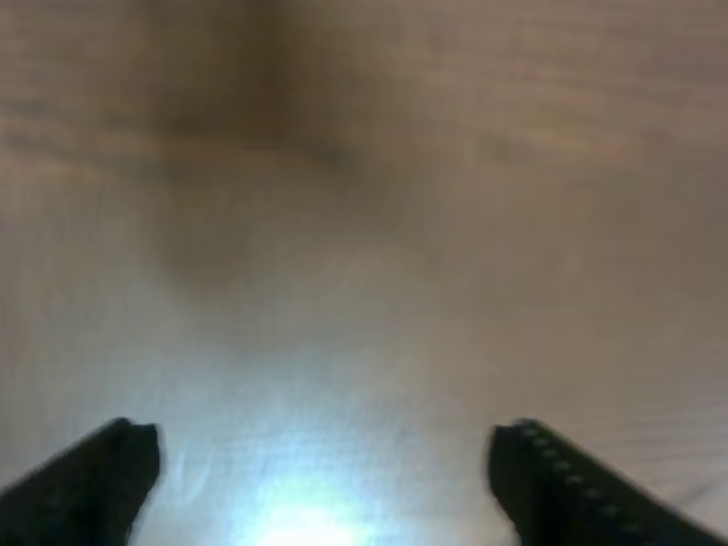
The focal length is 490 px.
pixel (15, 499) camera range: 6 centimeters.
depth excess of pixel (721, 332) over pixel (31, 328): 9 centimeters.
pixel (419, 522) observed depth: 24 centimeters.
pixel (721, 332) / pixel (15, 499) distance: 33 centimeters.
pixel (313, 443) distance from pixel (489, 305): 11 centimeters.
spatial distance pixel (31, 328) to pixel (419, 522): 20 centimeters.
